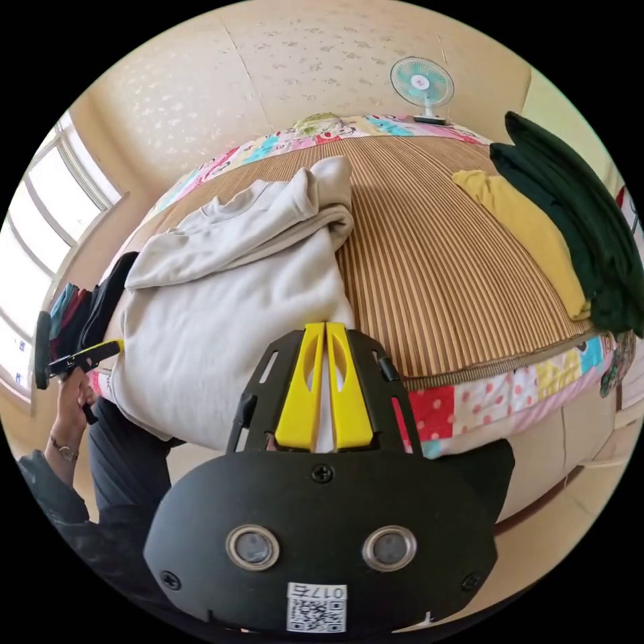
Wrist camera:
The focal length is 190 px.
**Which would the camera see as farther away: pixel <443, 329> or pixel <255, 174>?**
pixel <255, 174>

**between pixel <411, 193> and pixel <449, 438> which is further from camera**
pixel <411, 193>

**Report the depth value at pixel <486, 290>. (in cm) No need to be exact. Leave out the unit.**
17

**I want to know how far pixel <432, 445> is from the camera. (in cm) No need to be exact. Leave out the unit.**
15

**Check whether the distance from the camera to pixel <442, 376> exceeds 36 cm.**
No

